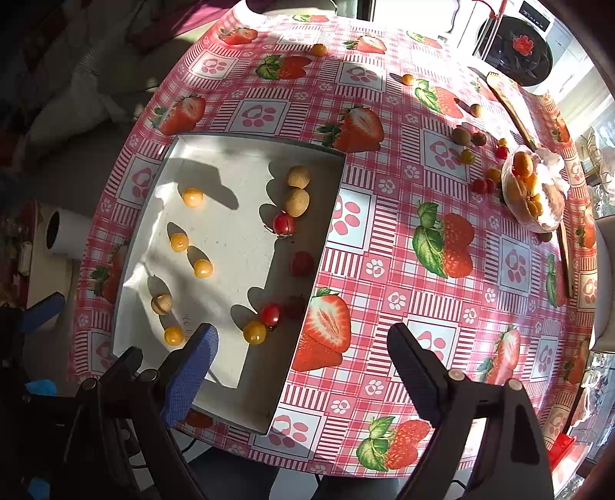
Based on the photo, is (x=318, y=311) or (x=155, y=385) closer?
(x=155, y=385)

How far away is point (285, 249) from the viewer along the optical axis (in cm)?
24.1

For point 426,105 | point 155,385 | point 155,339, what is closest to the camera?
point 155,385

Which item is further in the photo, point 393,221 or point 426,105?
point 426,105

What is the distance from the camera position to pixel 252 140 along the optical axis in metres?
0.234

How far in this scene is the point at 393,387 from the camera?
217 millimetres

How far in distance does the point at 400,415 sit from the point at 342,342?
118 mm

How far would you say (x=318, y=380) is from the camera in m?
0.225

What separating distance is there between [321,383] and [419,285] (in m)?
0.146

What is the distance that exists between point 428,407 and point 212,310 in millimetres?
222

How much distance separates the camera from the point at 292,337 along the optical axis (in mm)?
227

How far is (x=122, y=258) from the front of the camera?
249mm

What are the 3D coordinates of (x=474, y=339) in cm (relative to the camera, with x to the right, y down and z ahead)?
(20.4, 9.1, 21.5)

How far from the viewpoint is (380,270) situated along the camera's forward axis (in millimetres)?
236

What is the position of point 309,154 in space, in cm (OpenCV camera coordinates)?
(0.9, -11.6, 23.4)

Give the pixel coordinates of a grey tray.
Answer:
(330, 200)

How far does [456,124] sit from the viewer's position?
0.256 meters
